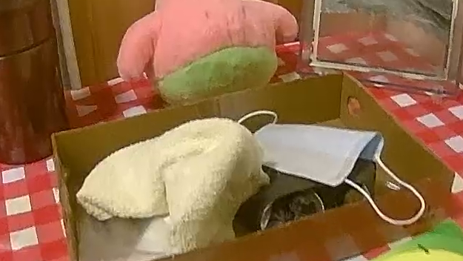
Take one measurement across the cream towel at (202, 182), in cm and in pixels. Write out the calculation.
Real size ≈ 14.2 cm
Opposite edges: (114, 217), (261, 159)
Size in pixels = √((261 - 114)² + (217 - 159)²) = 158 px
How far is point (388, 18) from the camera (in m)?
0.687
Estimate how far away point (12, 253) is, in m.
0.493
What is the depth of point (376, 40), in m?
0.702
